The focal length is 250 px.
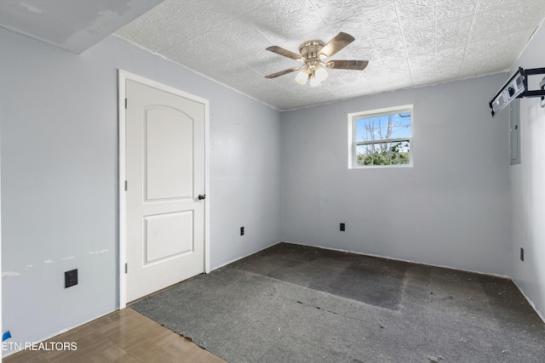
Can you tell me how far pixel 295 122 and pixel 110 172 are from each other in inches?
119

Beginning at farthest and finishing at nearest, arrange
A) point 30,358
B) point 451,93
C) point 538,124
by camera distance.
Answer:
point 451,93, point 538,124, point 30,358

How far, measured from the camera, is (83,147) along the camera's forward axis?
2008 mm

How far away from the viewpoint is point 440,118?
322 centimetres

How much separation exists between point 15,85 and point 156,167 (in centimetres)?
113

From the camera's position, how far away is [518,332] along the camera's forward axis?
188 cm

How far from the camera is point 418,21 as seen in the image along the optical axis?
1996 mm

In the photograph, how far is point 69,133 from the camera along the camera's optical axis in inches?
76.3

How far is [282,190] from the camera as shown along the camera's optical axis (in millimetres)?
4562

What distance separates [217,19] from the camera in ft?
6.50

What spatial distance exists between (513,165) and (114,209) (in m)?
4.04

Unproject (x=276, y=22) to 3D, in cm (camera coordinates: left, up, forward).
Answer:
(-3, 126, 199)

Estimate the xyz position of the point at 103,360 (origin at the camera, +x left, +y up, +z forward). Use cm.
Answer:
(109, -115, 162)

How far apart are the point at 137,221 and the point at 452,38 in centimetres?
331

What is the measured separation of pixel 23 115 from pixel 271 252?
3174 mm

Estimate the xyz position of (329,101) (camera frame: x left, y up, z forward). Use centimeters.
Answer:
(-90, 127, 400)

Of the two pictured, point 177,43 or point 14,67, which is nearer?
point 14,67

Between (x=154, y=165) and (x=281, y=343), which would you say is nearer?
(x=281, y=343)

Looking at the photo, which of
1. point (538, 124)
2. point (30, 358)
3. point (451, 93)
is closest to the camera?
point (30, 358)

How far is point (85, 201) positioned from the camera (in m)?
2.02

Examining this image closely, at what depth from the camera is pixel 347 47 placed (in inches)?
93.5

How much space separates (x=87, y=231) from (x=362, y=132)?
3626 millimetres

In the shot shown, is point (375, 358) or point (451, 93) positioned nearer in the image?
point (375, 358)
